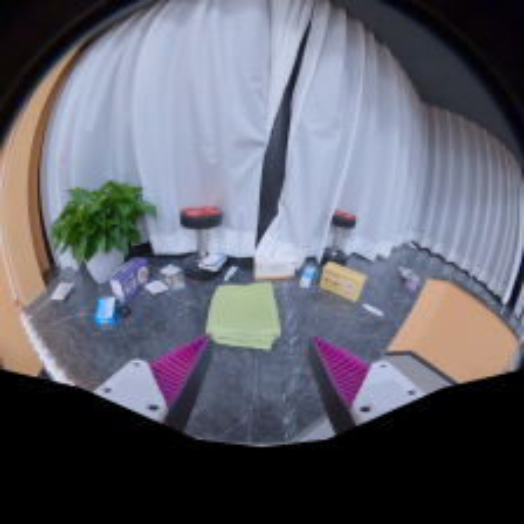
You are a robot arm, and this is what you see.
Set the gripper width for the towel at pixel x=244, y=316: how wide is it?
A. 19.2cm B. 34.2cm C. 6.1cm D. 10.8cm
A. 19.2cm

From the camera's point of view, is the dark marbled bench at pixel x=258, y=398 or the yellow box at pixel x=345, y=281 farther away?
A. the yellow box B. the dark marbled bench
A. the yellow box

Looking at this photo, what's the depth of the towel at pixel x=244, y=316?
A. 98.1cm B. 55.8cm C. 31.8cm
B. 55.8cm

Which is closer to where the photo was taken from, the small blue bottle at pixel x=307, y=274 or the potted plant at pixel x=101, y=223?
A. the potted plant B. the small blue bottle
A. the potted plant

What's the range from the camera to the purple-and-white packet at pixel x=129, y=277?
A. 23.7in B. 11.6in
A. 23.7in

